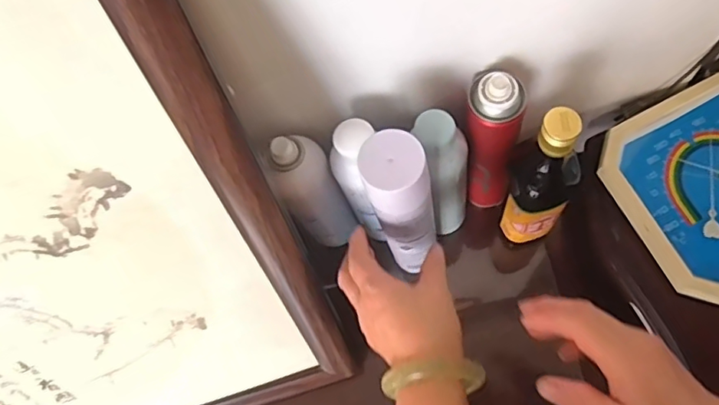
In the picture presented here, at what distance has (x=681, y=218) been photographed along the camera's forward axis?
0.54 m

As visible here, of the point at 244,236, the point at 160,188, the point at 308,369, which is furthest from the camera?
the point at 308,369

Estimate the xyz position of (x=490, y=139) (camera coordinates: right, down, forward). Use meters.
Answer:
(0.129, -0.062, 0.529)

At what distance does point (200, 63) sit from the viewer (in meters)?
0.33

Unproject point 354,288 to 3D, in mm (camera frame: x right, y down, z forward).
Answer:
(-1, 71, 477)

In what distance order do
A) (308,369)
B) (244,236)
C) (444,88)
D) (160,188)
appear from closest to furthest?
(160,188), (244,236), (444,88), (308,369)

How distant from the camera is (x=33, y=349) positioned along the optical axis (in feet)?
1.74

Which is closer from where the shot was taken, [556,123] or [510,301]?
[556,123]

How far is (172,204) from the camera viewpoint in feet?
1.38

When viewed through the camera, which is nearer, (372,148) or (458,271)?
(372,148)

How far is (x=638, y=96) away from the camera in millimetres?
576

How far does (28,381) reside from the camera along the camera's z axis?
56.6 cm

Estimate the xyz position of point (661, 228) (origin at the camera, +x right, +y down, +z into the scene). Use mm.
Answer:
(309, 27, 535)

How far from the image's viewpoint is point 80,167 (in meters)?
0.39

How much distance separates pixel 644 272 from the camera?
553mm

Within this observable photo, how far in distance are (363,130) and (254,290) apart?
168mm

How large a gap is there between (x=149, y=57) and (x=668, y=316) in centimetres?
52.2

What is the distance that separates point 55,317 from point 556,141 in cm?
43.1

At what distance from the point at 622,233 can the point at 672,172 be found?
0.08m

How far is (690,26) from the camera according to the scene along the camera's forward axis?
484 millimetres

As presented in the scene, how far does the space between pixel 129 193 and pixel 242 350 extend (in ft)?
0.83

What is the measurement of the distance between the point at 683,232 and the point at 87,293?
1.791 feet

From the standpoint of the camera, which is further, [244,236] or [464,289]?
[464,289]
